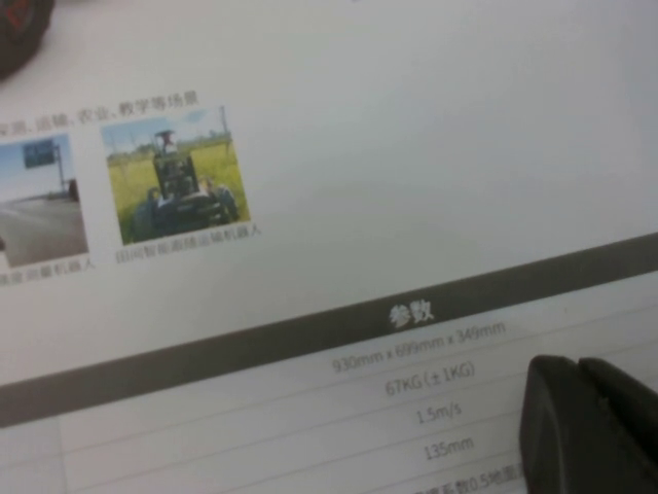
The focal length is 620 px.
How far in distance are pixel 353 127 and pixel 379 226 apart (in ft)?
0.076

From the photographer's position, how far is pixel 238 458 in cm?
12.2

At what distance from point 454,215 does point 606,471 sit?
0.219ft

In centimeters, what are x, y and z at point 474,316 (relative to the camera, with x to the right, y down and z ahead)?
(3.1, 1.3, 12.9)

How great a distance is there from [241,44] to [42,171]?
5.1cm

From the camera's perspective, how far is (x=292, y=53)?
140mm

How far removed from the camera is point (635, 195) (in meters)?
0.136

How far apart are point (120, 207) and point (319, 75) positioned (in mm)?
52

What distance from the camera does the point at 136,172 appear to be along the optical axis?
0.131m

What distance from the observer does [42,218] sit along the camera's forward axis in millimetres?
130

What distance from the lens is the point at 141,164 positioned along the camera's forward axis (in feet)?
0.431

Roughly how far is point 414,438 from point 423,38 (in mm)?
88

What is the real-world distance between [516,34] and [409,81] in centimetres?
2.9

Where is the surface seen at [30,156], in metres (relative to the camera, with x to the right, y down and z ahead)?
(-0.062, -0.021, 0.131)

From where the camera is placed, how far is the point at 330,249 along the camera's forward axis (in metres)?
0.129

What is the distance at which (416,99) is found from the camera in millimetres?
139

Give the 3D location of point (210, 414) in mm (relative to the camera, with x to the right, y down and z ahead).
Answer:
(-23, 32, 124)

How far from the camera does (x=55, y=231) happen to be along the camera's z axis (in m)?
0.130
